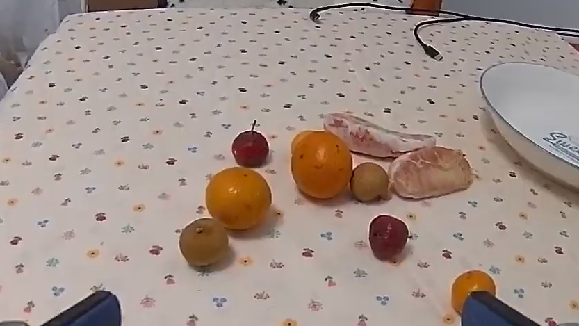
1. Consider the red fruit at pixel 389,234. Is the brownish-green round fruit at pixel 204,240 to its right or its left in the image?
left
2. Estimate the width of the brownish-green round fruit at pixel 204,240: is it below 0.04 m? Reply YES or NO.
YES.
